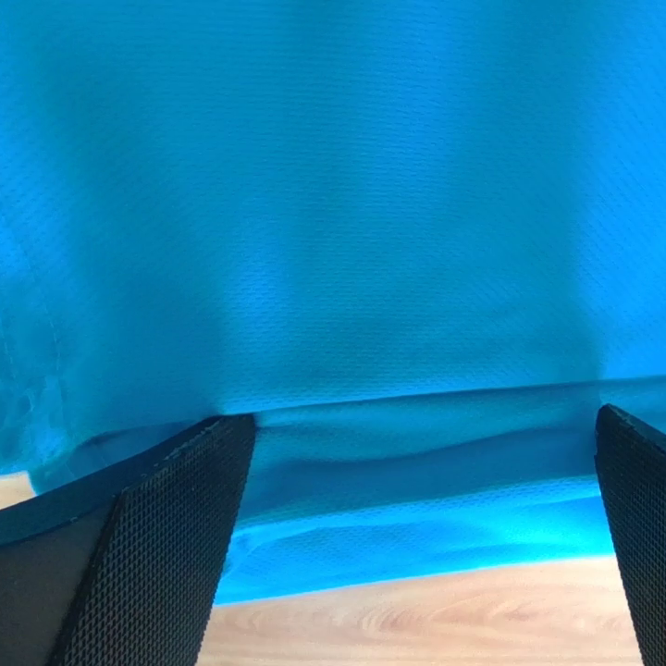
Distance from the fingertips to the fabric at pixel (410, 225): 5 cm.
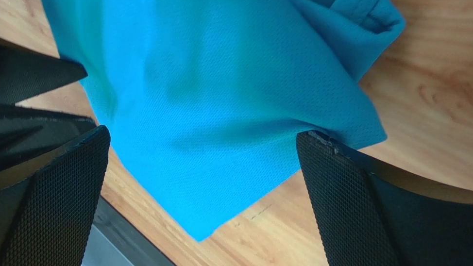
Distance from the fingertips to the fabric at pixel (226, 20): 5 cm.
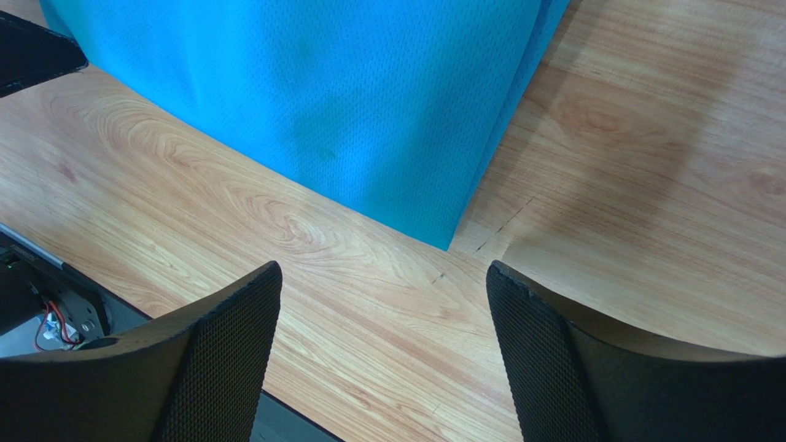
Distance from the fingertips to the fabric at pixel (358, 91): 6 cm.
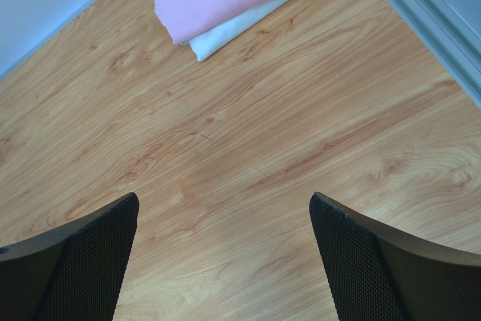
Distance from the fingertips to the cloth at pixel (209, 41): 31 cm.
